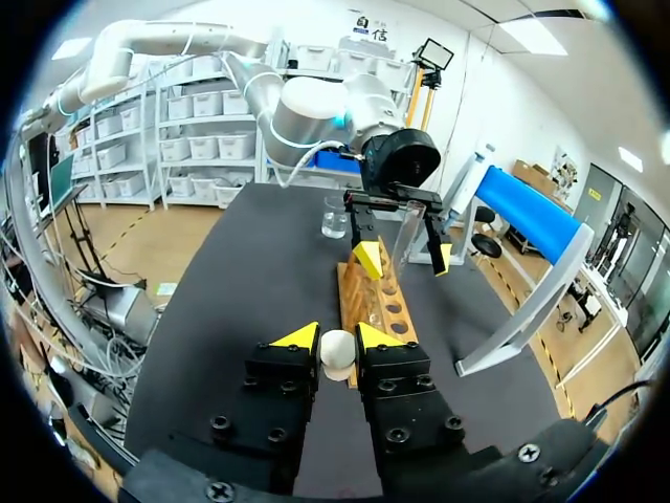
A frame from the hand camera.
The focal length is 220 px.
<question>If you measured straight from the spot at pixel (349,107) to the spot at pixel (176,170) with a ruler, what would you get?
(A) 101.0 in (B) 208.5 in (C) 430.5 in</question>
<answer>A</answer>
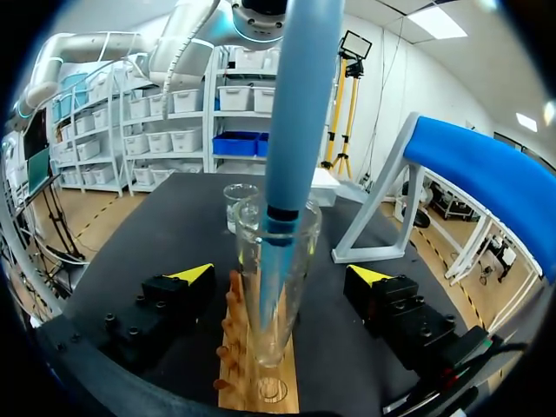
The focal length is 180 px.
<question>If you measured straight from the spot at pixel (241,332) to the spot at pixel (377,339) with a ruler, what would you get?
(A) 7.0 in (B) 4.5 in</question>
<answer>A</answer>
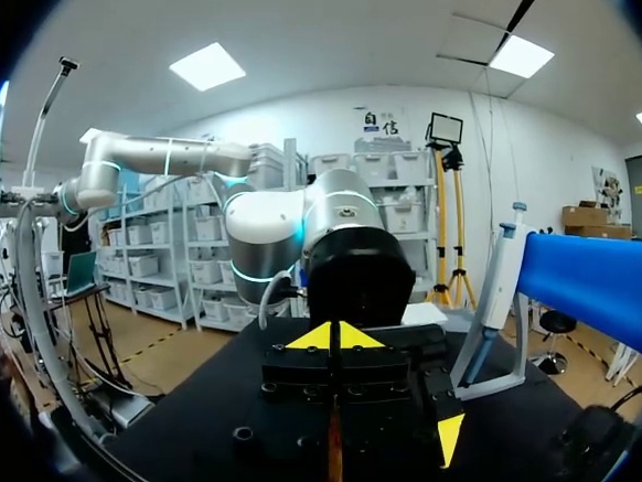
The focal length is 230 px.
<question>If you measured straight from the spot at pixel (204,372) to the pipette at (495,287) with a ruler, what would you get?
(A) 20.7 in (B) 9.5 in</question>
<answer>A</answer>
